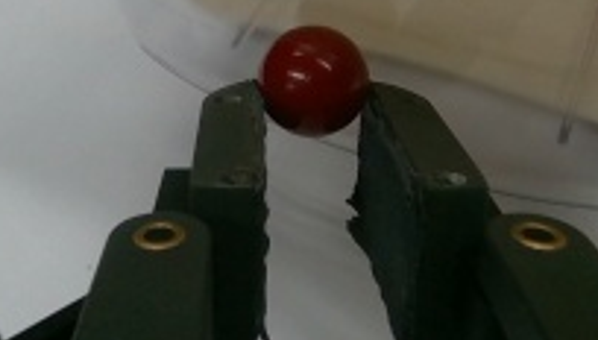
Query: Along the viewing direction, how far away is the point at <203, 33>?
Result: 184 millimeters
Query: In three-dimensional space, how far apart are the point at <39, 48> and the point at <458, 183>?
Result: 162 millimeters
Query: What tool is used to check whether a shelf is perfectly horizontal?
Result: A spirit level
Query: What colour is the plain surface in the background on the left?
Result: White or pale grey
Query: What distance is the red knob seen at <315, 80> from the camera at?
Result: 100 millimeters
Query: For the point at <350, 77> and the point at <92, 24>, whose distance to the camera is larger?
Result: the point at <92, 24>
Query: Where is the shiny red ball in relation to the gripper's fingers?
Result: The red ball is between the tips of the two fingers.
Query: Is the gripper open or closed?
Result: Partly open
